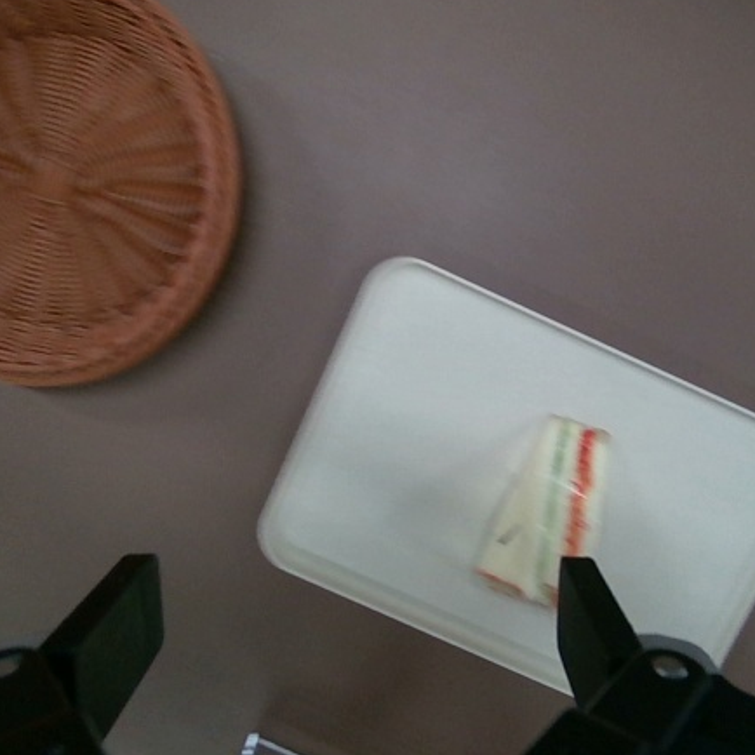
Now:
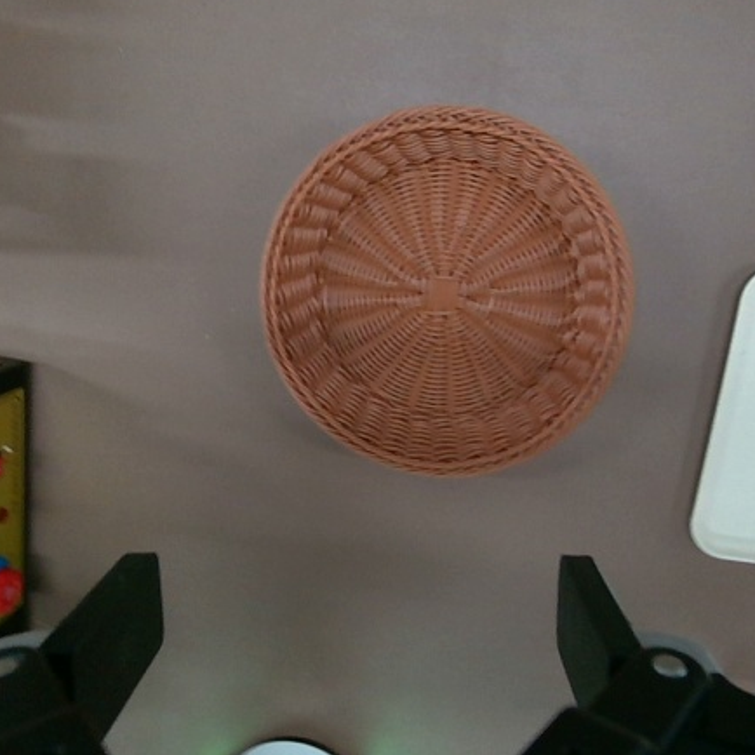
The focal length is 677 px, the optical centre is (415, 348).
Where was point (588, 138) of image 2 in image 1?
[258, 69]
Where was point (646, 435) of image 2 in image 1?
[241, 409]
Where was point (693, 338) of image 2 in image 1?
[314, 315]
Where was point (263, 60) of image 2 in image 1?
out of view
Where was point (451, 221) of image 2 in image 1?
[86, 105]
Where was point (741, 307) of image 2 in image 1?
[361, 294]
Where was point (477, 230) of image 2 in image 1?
[110, 123]
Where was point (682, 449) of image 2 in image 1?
[276, 436]
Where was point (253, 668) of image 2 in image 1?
out of view
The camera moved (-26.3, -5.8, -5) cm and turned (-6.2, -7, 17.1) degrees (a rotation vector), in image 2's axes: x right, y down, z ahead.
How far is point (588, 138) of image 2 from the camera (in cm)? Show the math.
In image 1: (258, 69)
Lens distortion: small
Corrected for the turn = (258, 69) rotated by (6.2, 7, -17.1) degrees = (250, 38)
Shift in x = 250 - 588 = -338 px
Pixels from centre = 250 - 415 = -165 px
Depth = (focal length * move right - pixels from centre * move ahead) / shift = (677 * (-26.3) - (-165) * (-5)) / (-338) = (-17805.1 - 825) / (-338) = -18630.1 / (-338) = 55.1 cm
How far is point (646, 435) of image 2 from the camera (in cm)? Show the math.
In image 1: (241, 409)
Lens distortion: small
Corrected for the turn = (241, 409) rotated by (6.2, 7, -17.1) degrees = (341, 371)
Shift in x = 341 - 646 = -305 px
Pixels from centre = 341 - 415 = -74 px
Depth = (focal length * move right - pixels from centre * move ahead) / shift = (677 * (-26.3) - (-74) * (-5)) / (-305) = (-17805.1 - 370) / (-305) = -18175.1 / (-305) = 59.6 cm
